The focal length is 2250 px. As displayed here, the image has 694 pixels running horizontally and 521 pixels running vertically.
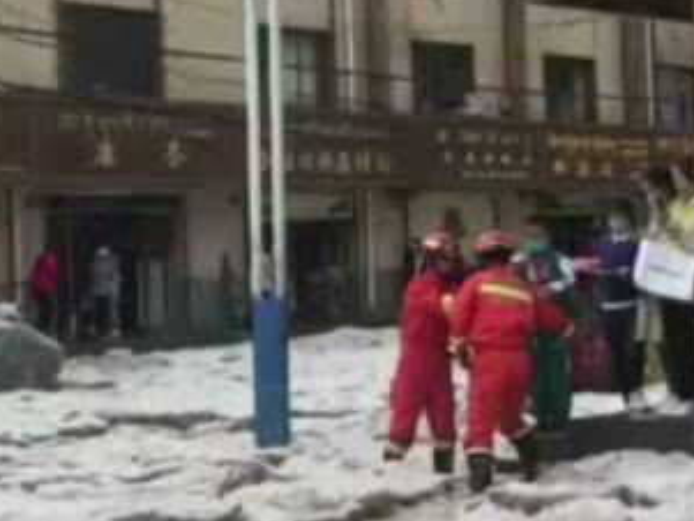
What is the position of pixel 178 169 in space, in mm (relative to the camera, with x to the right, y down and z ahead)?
(-2434, -1317, 32581)

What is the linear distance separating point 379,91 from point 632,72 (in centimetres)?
851

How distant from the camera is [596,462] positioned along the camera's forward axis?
12.8 m

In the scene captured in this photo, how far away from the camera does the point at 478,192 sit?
131ft

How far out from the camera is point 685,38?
4703cm

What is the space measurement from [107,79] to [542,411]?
2124cm

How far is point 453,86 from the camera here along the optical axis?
133 feet

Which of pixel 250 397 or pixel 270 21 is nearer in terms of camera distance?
pixel 270 21

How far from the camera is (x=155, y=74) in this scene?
34178mm

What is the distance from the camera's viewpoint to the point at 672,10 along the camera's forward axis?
14069 mm

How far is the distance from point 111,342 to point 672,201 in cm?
1954

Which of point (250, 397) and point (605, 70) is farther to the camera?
point (605, 70)

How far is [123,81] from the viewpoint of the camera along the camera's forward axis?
33.8m

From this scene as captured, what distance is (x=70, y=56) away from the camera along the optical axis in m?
32.8

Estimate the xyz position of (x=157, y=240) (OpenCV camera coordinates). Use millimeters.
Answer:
(-2886, -299, 34414)

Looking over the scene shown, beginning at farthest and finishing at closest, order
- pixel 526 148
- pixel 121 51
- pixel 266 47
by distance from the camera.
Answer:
pixel 526 148, pixel 121 51, pixel 266 47

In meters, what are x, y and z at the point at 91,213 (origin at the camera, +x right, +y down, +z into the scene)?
(-3.75, -0.69, 33.00)

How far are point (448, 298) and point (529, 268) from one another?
0.61 metres

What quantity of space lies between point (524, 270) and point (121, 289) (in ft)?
68.6

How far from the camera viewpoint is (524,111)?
42.0 m

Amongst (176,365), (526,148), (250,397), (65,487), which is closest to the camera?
(65,487)

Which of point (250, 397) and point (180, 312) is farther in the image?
point (180, 312)

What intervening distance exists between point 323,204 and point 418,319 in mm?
24099
